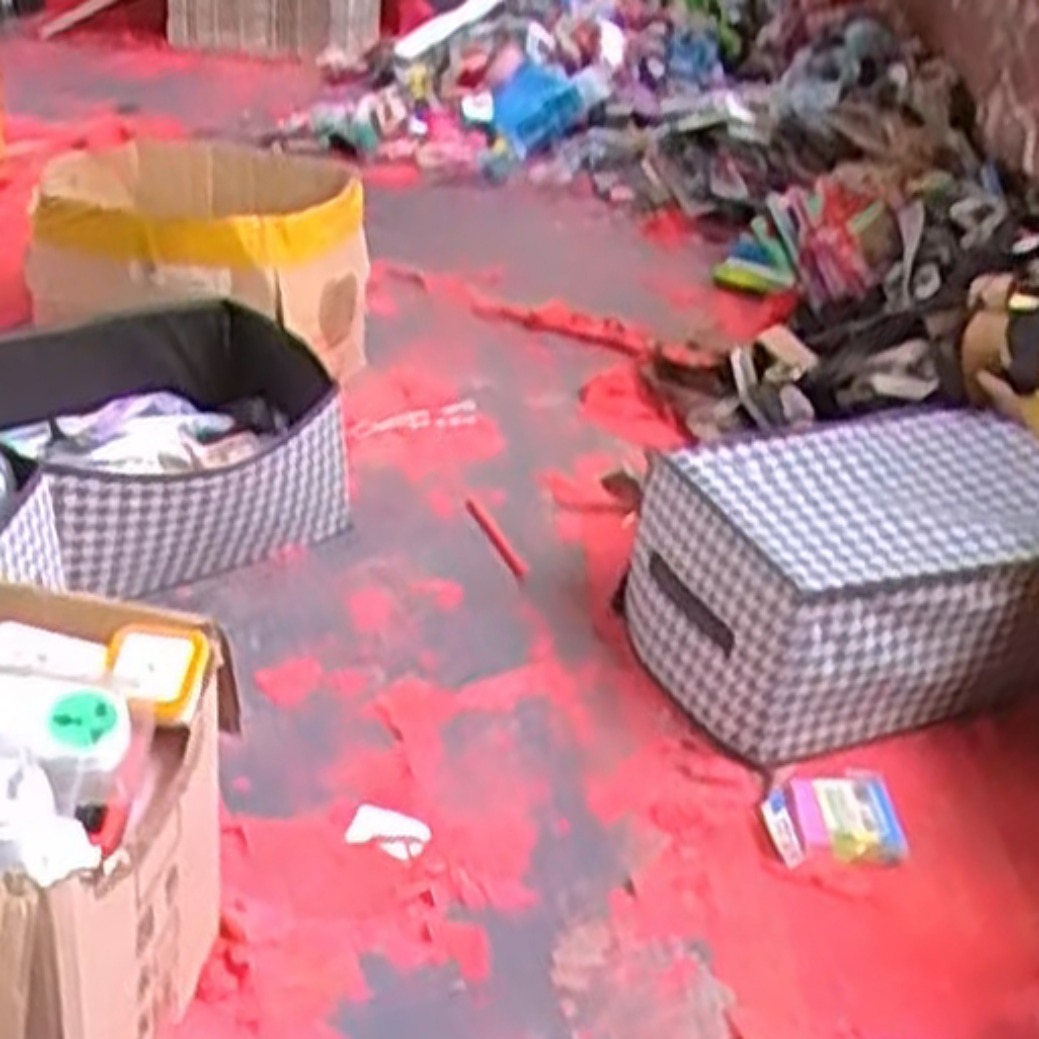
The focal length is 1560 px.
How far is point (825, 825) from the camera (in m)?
1.292
